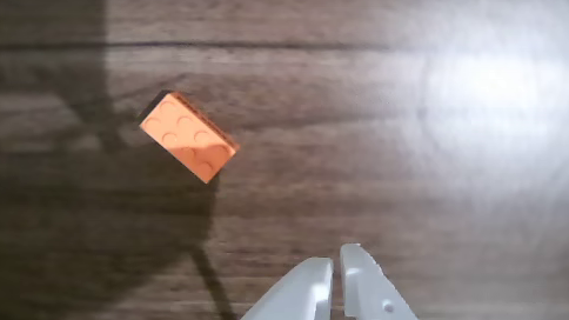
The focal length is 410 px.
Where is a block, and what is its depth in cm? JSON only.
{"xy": [192, 138], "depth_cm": 16.1}
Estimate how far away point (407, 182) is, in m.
0.170
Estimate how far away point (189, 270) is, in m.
0.171
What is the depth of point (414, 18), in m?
0.170
